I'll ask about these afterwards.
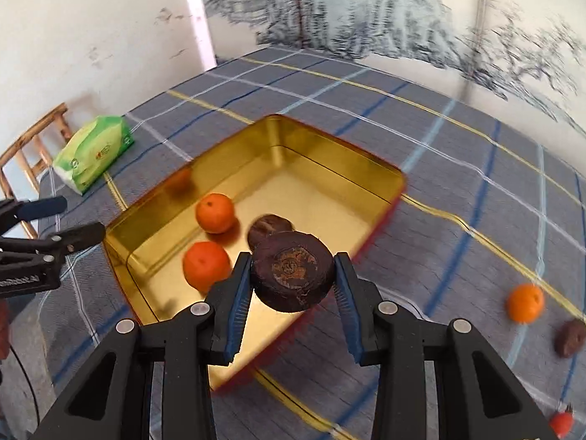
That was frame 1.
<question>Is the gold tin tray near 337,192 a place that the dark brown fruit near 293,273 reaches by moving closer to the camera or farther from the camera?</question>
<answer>farther</answer>
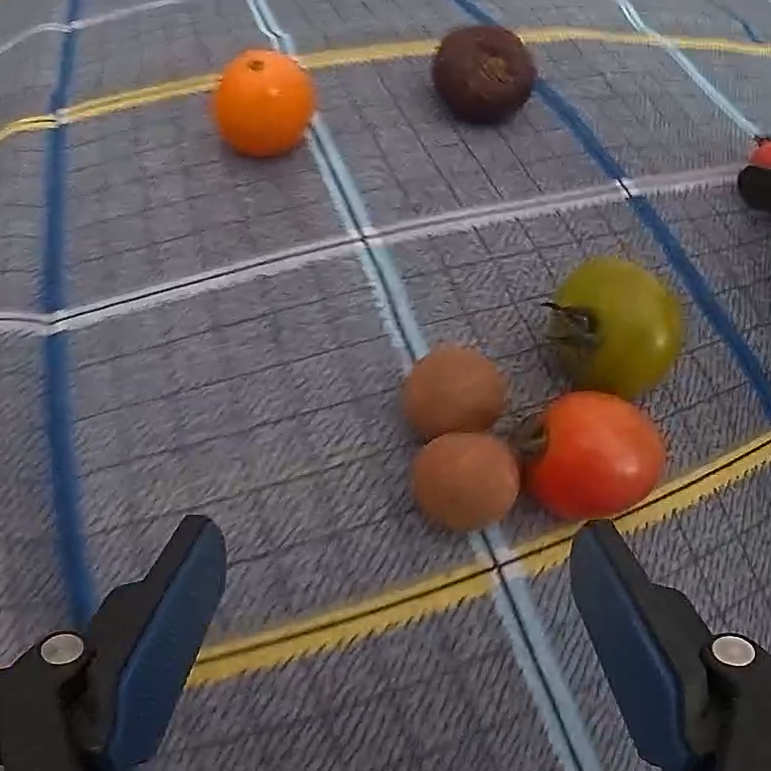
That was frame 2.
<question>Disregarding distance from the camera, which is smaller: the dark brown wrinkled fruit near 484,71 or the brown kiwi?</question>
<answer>the brown kiwi</answer>
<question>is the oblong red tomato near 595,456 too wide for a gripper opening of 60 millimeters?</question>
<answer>no</answer>
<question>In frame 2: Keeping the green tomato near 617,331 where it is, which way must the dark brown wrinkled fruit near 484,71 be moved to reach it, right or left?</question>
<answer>right</answer>
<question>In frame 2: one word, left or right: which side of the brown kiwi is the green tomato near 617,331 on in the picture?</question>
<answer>right</answer>
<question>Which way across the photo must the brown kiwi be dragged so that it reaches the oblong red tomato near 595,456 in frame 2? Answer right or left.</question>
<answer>right</answer>
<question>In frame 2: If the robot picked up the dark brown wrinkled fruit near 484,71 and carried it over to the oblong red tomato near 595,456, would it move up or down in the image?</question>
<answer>down</answer>
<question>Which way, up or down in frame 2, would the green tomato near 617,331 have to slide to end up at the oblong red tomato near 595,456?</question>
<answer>down</answer>
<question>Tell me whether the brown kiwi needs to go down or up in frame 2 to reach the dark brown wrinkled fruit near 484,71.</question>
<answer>up</answer>
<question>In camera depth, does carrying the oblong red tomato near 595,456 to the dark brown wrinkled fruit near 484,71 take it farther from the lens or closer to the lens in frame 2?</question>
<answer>farther</answer>
